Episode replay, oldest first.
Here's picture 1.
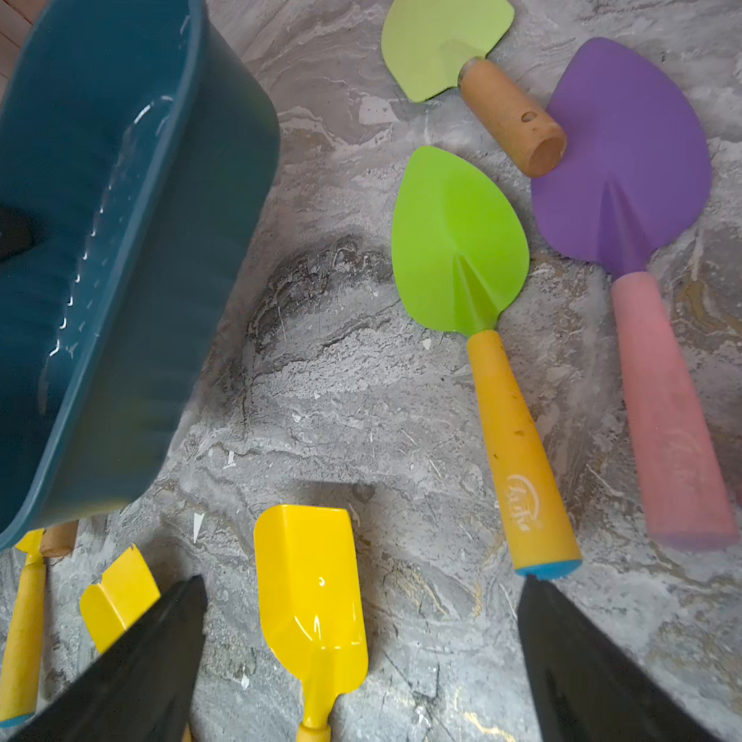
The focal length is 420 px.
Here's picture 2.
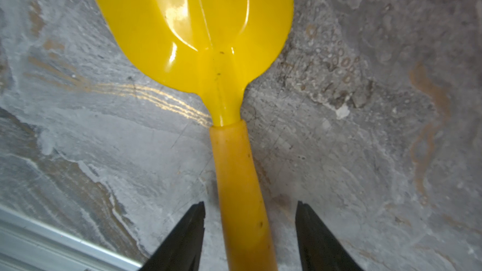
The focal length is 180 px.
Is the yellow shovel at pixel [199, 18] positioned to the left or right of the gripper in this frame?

left

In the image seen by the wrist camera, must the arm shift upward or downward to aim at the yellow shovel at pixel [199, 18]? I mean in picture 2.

up

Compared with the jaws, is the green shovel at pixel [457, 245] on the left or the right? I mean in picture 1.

right

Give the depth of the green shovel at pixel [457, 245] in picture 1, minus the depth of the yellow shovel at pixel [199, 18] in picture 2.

16.1 cm

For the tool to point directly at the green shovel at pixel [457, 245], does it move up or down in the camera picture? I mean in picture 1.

up

